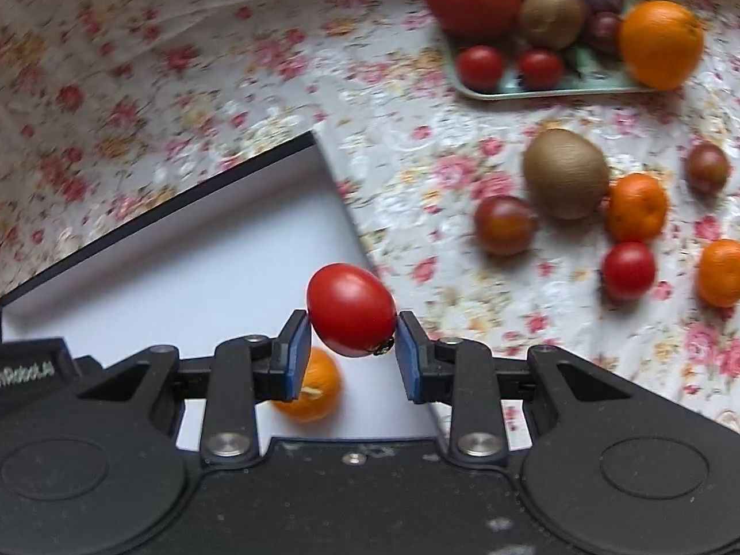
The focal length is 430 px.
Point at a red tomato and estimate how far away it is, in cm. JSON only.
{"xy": [350, 309], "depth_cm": 12.4}
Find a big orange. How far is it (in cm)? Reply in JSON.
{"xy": [660, 43], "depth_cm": 21.2}
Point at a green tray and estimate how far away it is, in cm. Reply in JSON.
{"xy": [563, 84], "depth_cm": 28.0}
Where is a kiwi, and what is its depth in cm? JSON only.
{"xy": [566, 174], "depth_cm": 21.3}
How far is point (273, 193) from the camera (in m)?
0.282
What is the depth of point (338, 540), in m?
0.039
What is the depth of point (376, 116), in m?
0.304
